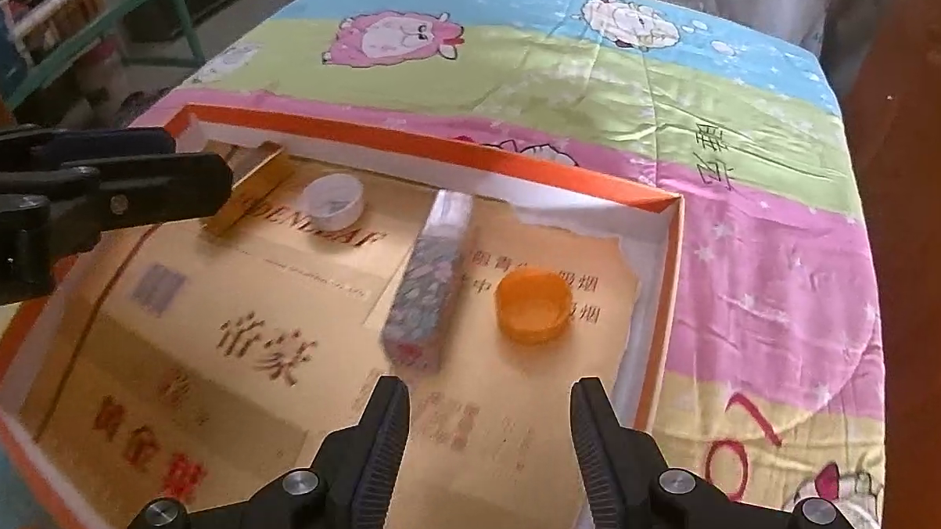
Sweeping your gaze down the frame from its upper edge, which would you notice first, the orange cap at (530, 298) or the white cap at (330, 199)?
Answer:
the white cap
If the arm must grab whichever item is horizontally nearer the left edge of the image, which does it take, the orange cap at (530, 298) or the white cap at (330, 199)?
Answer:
the white cap
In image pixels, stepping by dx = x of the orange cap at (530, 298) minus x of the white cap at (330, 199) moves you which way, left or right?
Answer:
right
